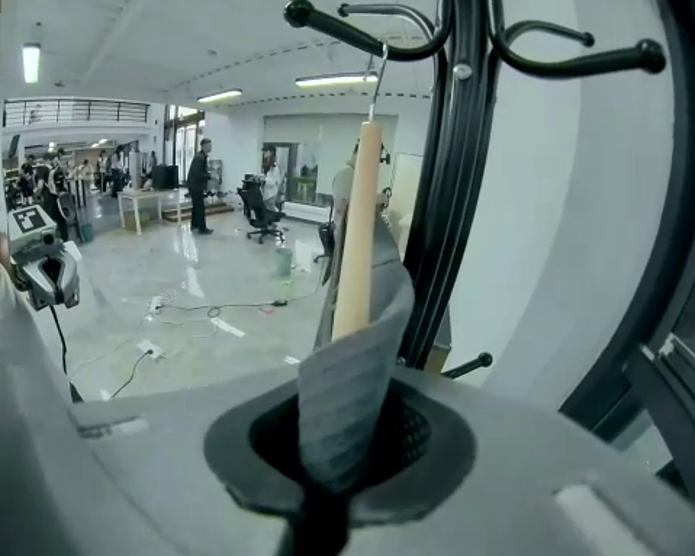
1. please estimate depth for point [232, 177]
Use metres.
In this image, the depth of point [232, 177] is roughly 4.49 metres.
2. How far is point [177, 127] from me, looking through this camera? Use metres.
In camera coordinates, point [177, 127] has a depth of 3.73 metres.
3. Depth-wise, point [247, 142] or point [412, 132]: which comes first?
Weighing point [247, 142] against point [412, 132] for camera distance, the nearer is point [412, 132].
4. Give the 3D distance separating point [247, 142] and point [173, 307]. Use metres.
The distance from point [247, 142] to point [173, 307] is 4.13 metres.
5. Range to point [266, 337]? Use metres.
Measured from the camera, point [266, 337] is 1.68 metres away.
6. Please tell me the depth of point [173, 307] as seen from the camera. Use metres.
Looking through the camera, point [173, 307] is about 1.72 metres away.
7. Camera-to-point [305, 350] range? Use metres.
Relative to the camera, point [305, 350] sits at a depth of 1.63 metres.
